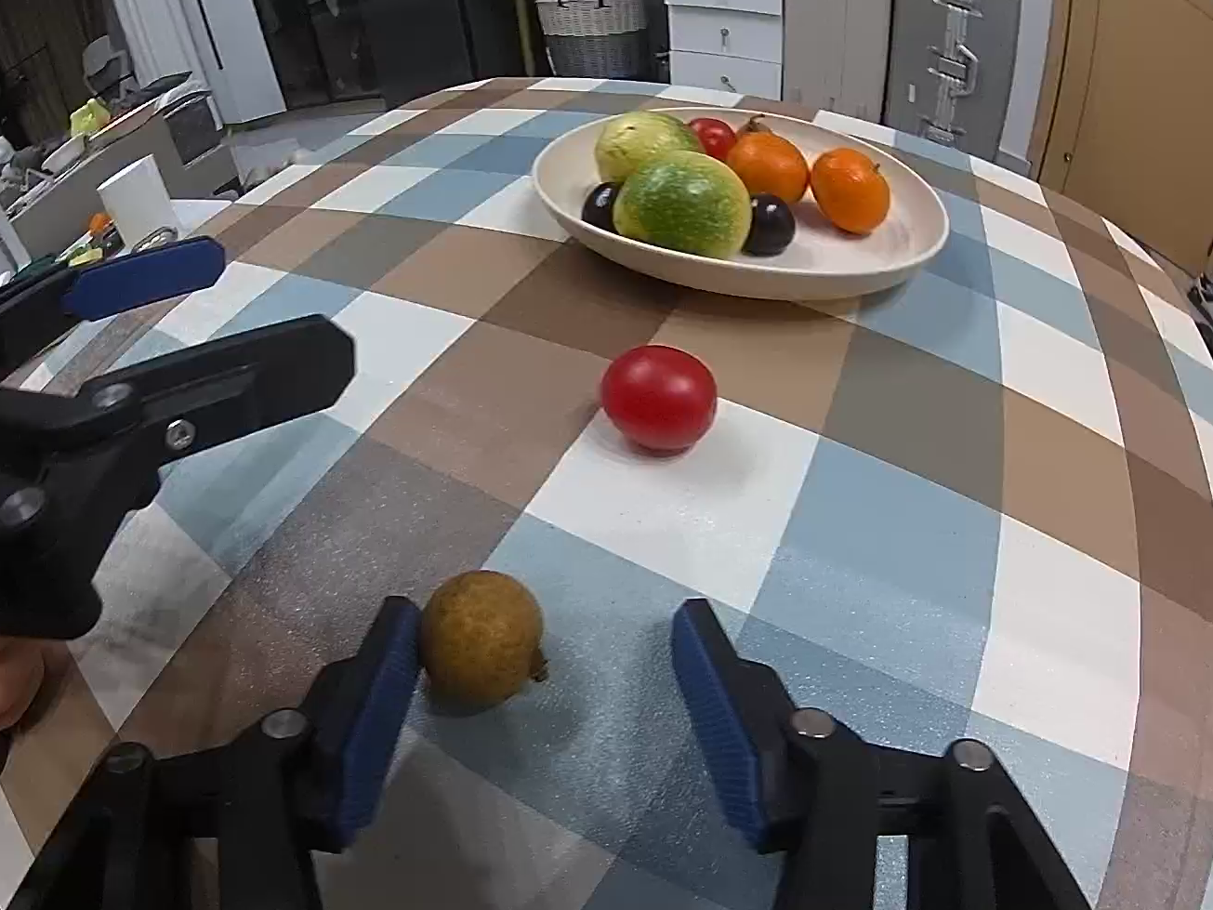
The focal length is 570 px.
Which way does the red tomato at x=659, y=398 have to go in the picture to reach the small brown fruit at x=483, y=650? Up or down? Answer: Down.
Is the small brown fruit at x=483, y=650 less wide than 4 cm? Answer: Yes.
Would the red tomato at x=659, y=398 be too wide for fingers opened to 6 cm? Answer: No.
